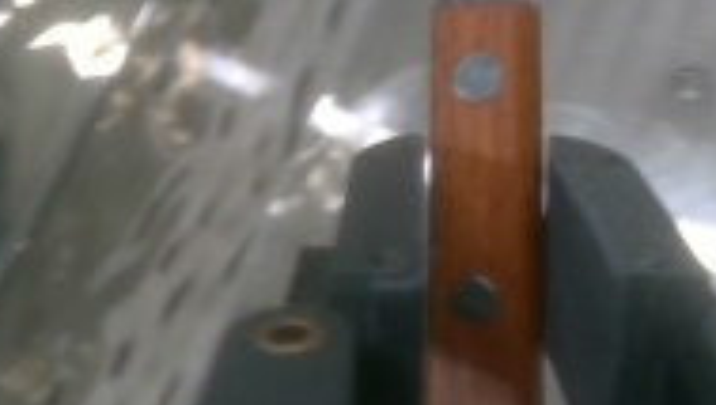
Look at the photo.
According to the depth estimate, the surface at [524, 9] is 82 millimetres from the camera.
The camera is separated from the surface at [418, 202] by 83 millimetres.
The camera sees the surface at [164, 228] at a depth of 143 millimetres.
